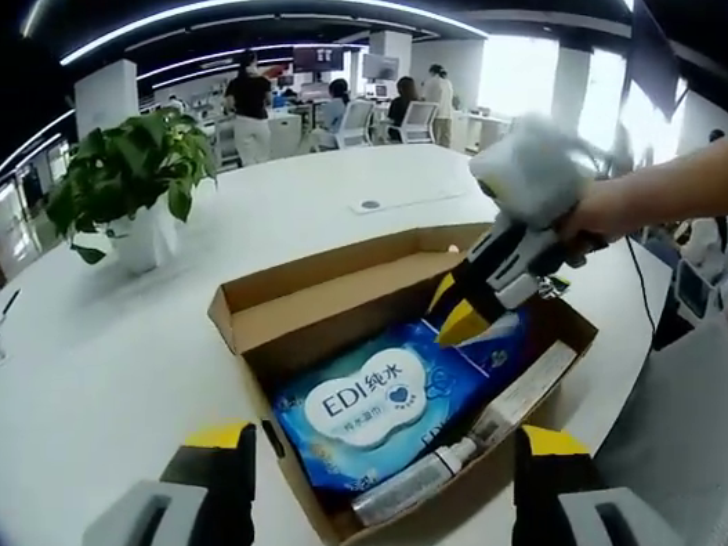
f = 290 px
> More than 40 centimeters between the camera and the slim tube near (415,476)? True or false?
False.
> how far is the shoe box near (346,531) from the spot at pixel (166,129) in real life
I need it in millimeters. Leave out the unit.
573
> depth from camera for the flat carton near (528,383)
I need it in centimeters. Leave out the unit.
20.0
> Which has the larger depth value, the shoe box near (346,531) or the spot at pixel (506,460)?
spot at pixel (506,460)
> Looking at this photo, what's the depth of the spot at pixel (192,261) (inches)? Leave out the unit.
18.4
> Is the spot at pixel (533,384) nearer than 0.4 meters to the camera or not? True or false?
True.
